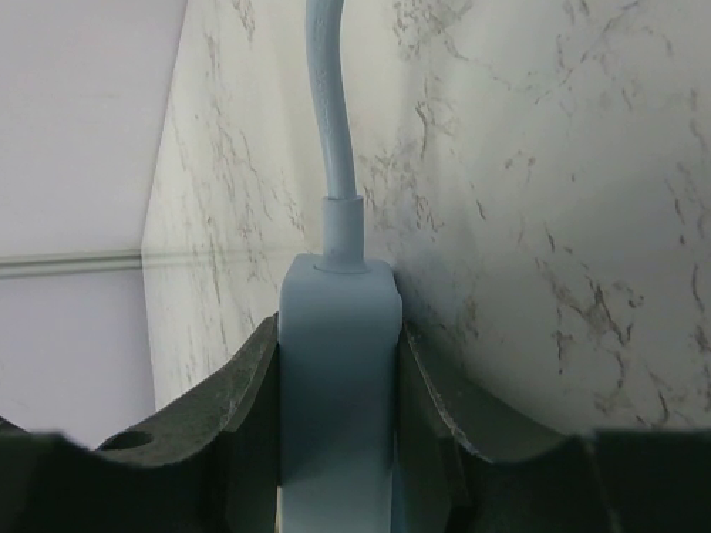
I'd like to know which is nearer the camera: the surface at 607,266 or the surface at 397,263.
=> the surface at 607,266
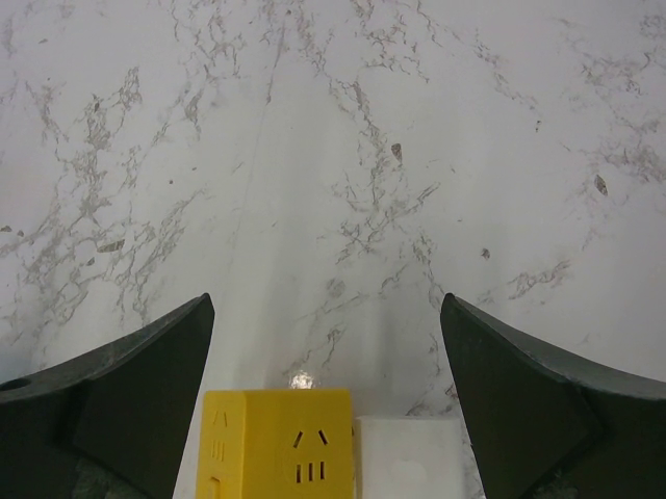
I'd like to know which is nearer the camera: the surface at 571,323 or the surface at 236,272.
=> the surface at 571,323
